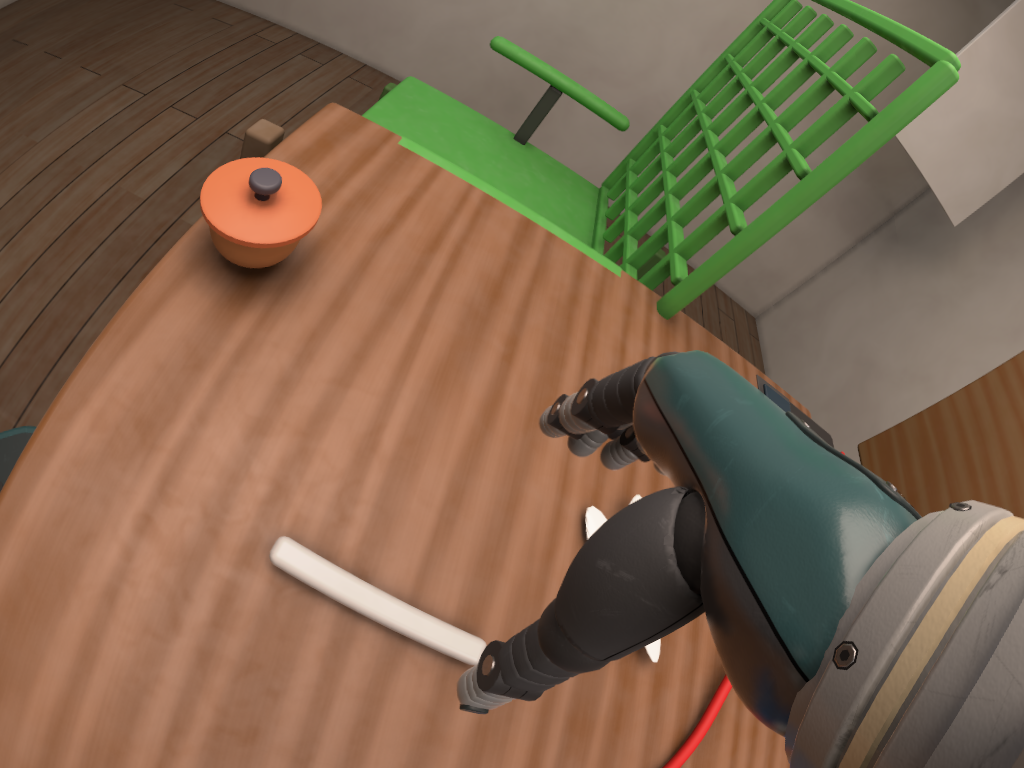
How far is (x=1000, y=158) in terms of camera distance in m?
1.095

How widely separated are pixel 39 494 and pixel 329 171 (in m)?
0.498

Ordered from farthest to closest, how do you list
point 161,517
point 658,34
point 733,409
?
point 658,34, point 161,517, point 733,409

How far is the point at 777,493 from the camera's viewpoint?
75 millimetres

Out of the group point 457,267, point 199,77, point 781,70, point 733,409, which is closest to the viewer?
point 733,409

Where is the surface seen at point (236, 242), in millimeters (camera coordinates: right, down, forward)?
(-242, -124, 385)

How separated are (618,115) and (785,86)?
578 millimetres

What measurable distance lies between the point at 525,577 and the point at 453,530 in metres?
0.086

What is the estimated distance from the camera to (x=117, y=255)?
105.7cm

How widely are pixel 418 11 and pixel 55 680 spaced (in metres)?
2.494

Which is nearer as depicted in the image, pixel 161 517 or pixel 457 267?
pixel 161 517

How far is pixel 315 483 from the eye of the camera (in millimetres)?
403

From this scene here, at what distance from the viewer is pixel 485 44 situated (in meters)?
1.916

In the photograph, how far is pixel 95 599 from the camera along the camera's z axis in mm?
260

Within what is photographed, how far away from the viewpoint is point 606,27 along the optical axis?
1.756 metres

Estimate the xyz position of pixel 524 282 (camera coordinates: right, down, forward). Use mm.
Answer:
(17, -136, 665)

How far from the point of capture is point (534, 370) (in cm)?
59.8

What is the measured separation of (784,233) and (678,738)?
8.454 feet

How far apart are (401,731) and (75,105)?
212.5 cm

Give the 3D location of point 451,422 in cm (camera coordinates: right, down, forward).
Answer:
(-6.1, 3.9, 50.4)

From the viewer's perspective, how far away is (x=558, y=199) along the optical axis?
1.294 meters

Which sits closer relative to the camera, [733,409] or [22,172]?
[733,409]
